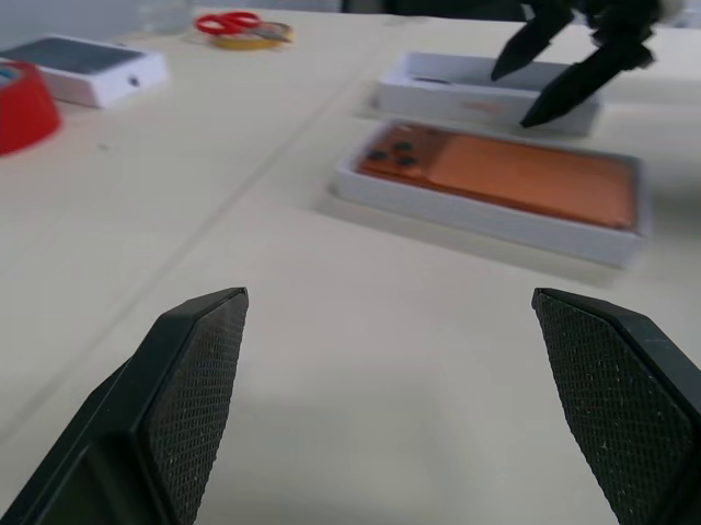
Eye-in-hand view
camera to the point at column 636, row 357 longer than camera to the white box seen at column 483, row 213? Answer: no
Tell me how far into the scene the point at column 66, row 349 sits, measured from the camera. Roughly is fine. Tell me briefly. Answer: Depth: 19cm.
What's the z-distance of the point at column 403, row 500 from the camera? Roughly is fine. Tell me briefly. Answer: Depth: 13cm.
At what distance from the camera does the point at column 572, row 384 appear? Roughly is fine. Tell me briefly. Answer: I'd say 9cm.
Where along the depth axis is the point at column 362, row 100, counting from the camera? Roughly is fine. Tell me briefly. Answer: The camera is 40cm from the point at column 362, row 100.
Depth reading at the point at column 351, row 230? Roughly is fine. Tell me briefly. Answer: That's 25cm.
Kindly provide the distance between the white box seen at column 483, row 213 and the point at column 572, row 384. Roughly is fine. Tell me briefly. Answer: Around 16cm, point to point.
